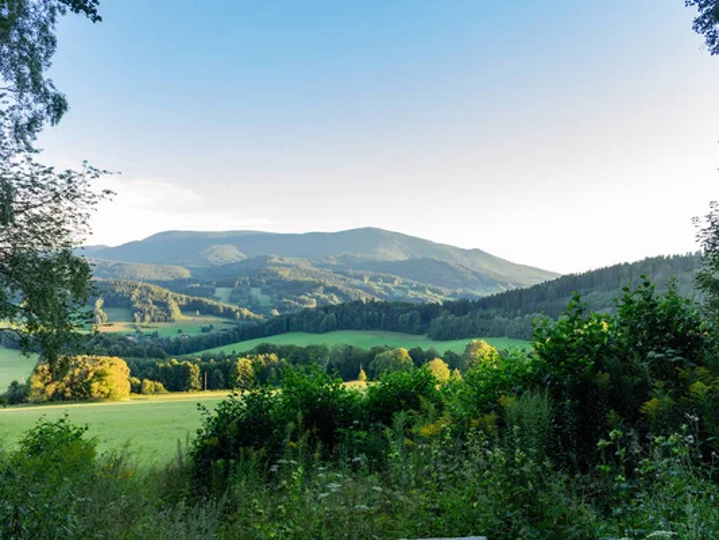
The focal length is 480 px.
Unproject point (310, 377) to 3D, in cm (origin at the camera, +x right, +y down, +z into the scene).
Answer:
(-94, 208, 922)

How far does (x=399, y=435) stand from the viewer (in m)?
6.76

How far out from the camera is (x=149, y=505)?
450 centimetres

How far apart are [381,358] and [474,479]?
4265cm

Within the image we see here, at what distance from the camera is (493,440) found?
19.0 feet

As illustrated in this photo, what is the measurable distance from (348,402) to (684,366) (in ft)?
17.7

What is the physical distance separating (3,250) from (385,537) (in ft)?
37.5

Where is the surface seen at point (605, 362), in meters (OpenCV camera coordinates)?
(3.16, 1.19, 6.13)

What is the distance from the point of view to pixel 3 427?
18404 mm

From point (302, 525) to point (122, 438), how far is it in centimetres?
1587

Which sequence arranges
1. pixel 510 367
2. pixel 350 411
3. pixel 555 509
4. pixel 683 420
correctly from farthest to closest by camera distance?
pixel 350 411 > pixel 510 367 > pixel 683 420 > pixel 555 509

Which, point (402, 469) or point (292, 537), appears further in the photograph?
point (402, 469)

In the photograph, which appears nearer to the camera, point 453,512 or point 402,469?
point 453,512

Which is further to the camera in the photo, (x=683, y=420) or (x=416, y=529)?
(x=683, y=420)

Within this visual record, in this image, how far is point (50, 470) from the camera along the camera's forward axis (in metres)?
4.52

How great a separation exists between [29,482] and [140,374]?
54.1m

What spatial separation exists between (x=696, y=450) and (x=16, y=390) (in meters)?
42.7

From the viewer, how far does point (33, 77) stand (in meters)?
10.6

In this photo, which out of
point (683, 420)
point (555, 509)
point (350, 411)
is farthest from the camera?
point (350, 411)

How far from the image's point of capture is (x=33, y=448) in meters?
8.53

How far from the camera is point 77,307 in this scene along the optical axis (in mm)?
11343

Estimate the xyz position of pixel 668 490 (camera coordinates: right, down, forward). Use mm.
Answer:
(2110, 1506, 3255)

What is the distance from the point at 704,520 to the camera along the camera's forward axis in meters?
2.91
